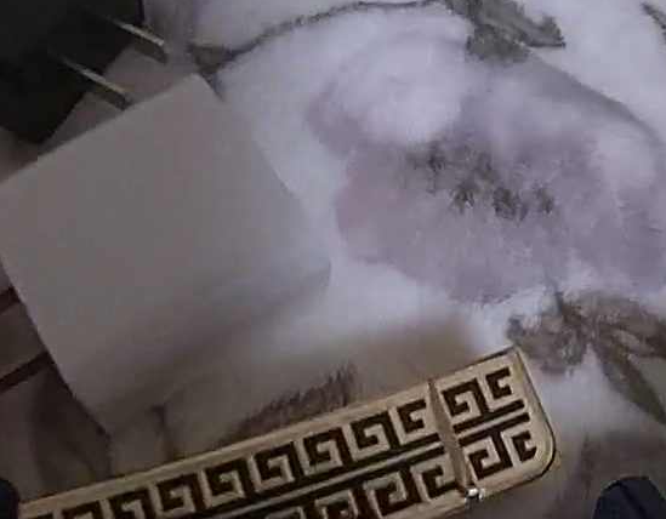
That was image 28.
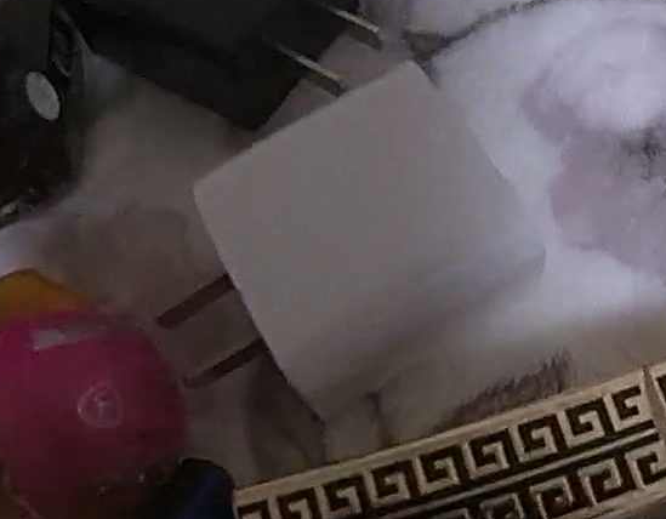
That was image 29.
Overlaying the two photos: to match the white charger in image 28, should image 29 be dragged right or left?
left
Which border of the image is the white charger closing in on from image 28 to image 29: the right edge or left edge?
right edge
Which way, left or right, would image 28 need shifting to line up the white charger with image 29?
right
